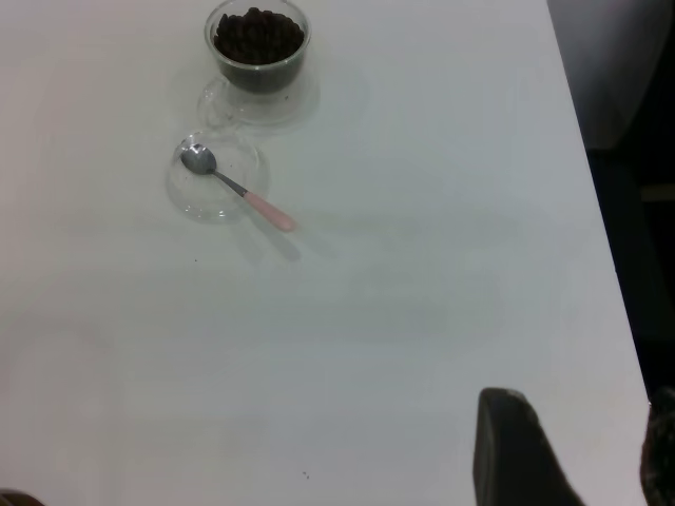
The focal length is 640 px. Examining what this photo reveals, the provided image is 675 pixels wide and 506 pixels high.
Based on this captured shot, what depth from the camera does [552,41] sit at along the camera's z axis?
64.2 centimetres

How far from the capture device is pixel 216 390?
1.513 feet

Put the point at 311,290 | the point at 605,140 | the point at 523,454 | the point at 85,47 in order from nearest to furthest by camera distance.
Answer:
the point at 523,454 → the point at 311,290 → the point at 85,47 → the point at 605,140

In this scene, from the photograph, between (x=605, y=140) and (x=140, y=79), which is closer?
(x=140, y=79)

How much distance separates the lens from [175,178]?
0.548 meters

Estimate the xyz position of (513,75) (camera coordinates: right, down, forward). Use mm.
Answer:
(173, -176, 619)

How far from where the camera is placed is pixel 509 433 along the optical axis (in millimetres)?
103

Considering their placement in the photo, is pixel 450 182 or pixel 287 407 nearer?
pixel 287 407

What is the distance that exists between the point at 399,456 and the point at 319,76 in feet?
1.171

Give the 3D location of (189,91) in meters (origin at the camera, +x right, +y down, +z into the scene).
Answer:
(-0.132, -0.156, 0.596)

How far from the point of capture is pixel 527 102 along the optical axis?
60.2 centimetres

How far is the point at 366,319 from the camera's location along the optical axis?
49.2cm

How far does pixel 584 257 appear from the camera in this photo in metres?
0.524

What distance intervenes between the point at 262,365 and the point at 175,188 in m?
0.176

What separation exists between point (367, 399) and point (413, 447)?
0.151 feet

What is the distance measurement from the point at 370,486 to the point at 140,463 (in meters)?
0.155

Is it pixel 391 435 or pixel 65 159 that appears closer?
pixel 391 435

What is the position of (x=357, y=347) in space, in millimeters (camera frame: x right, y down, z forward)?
(19, 66, 481)

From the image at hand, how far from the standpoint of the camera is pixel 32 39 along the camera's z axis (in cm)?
62.0

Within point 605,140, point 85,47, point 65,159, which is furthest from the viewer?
point 605,140

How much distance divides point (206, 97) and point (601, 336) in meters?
0.396

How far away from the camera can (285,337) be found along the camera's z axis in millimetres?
482

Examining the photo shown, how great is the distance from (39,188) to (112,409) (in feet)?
0.677
